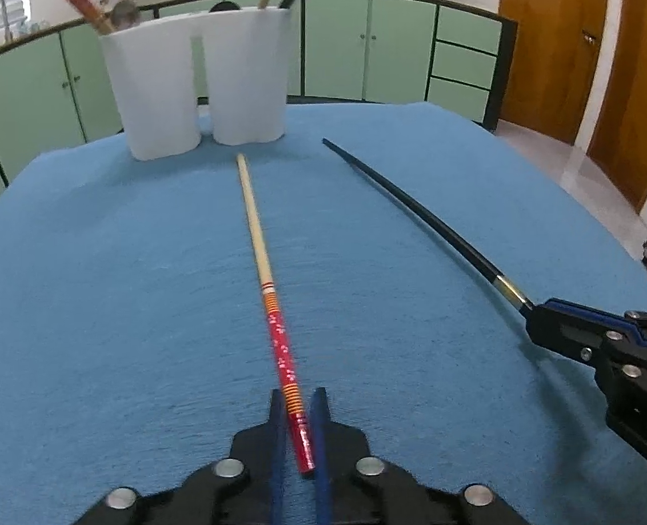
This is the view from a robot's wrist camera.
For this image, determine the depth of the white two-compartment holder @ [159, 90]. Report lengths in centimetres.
22.8 cm.

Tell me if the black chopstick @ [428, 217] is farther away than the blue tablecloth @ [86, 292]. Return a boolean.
True

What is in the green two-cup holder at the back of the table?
The two-cup holder is white, not green, and the tops of a few utensils show above it.

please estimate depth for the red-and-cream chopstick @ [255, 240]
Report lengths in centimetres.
18.5 cm.

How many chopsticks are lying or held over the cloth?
Two chopsticks

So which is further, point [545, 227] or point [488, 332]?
Point [545, 227].

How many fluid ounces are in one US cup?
8 fluid ounces

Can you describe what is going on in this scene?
Two robot grippers are at a table covered with a blue cloth, each with a chopstick at its jaws. A white holder with two cups stands at the far side of the table. Pale green cabinets and a wooden door are in the background.

